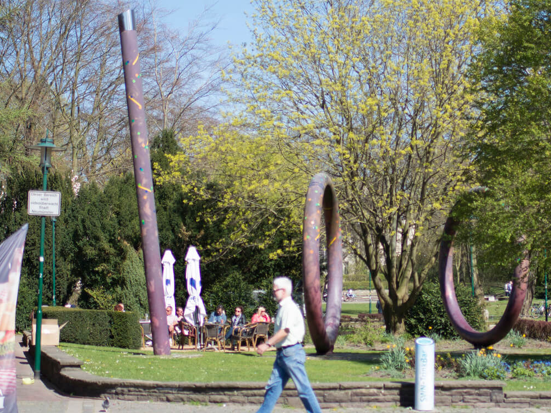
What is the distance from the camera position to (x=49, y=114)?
1401 inches

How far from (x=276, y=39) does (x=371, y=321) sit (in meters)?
11.3

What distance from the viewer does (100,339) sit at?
74.4 ft

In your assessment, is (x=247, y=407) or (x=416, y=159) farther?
(x=416, y=159)

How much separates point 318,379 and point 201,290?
39.6 feet

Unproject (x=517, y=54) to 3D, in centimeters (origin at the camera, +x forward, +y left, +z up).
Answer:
(1533, -475, 300)

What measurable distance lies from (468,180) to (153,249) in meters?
10.0

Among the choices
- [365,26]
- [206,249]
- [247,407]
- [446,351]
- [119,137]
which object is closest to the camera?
[247,407]

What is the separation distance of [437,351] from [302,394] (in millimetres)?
12035

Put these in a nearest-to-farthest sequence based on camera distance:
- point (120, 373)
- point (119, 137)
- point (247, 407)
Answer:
point (247, 407) → point (120, 373) → point (119, 137)

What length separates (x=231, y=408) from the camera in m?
10.4

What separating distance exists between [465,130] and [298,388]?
15590mm

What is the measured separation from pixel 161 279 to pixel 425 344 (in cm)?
893

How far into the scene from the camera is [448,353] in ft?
56.2

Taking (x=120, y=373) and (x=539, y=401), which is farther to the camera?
(x=120, y=373)

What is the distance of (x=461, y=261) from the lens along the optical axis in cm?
4041

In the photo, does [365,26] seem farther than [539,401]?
Yes

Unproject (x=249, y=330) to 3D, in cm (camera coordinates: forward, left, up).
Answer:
(2103, 67, -324)

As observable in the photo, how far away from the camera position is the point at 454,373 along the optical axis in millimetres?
13223

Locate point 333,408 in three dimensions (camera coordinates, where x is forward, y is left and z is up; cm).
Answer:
(1030, -75, -261)

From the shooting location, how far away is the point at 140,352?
19704 mm

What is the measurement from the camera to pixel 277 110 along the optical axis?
24.2m

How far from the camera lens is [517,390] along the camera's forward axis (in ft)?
35.4
